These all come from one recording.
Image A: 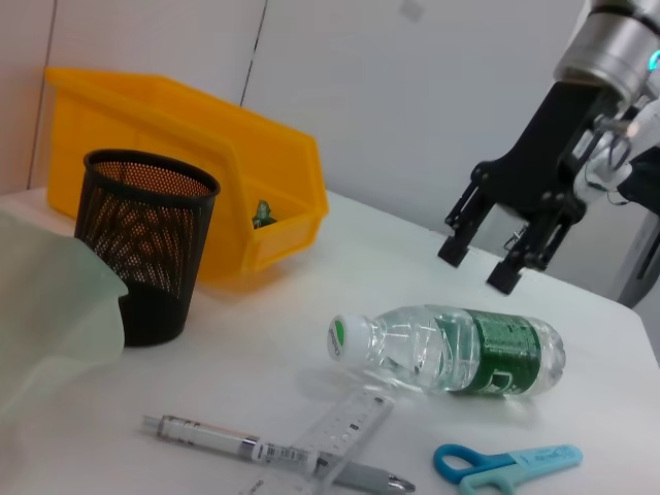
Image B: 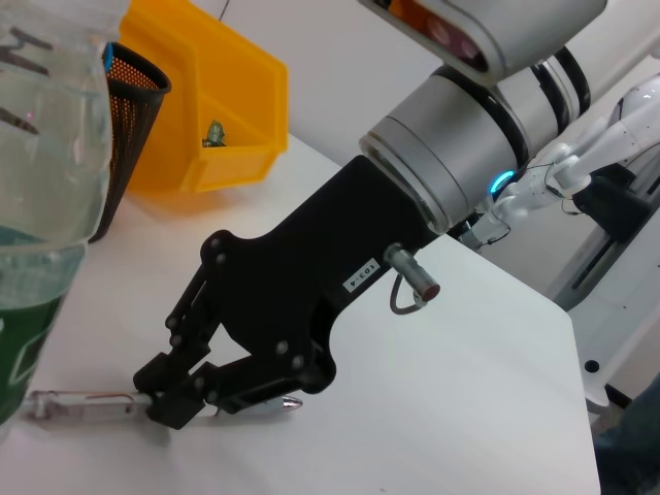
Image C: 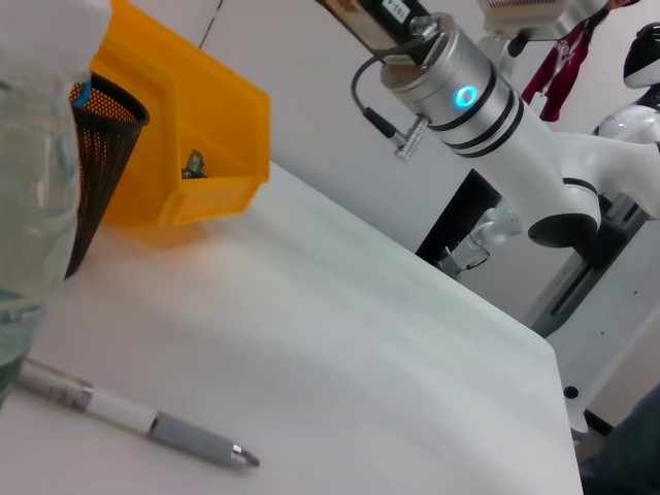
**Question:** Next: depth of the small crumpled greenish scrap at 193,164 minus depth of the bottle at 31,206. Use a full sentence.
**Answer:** The distance from the camera to the small crumpled greenish scrap at 193,164 exceeds that to the bottle at 31,206 by 37.7 centimetres.

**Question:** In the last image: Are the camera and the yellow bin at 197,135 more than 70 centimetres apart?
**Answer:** No

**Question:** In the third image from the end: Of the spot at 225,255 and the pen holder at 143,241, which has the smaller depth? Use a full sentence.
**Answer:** Of the spot at 225,255 and the pen holder at 143,241, the camera is closer to the pen holder at 143,241.

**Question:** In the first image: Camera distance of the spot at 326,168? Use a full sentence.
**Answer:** Relative to the camera, the spot at 326,168 sits at a depth of 93.7 centimetres.

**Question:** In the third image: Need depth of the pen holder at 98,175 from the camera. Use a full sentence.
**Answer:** In camera coordinates, the pen holder at 98,175 has a depth of 33.5 centimetres.

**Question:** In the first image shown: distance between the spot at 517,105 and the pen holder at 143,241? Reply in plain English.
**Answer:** Straight-line distance, the spot at 517,105 to the pen holder at 143,241: 62.2 centimetres.

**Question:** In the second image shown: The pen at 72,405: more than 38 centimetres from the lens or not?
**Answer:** No

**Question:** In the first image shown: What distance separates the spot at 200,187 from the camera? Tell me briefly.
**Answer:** The scene depth at the spot at 200,187 is 42.8 centimetres.

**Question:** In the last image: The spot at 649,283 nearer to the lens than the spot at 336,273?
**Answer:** No

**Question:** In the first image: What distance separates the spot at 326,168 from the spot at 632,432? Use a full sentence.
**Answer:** A string stretched from the spot at 326,168 to the spot at 632,432 would measure 56.8 centimetres.

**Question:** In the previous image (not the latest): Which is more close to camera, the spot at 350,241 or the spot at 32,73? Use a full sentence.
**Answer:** In the comparison between the spot at 350,241 and the spot at 32,73, the closer to the camera is the spot at 32,73.

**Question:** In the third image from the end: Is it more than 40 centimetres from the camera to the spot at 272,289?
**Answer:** Yes

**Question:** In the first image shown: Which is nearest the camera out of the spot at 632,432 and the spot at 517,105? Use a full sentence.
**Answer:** Of the spot at 632,432 and the spot at 517,105, the camera is closer to the spot at 632,432.

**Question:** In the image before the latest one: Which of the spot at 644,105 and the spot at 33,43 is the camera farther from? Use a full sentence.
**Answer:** Of the spot at 644,105 and the spot at 33,43, the one with the larger depth is the spot at 644,105.

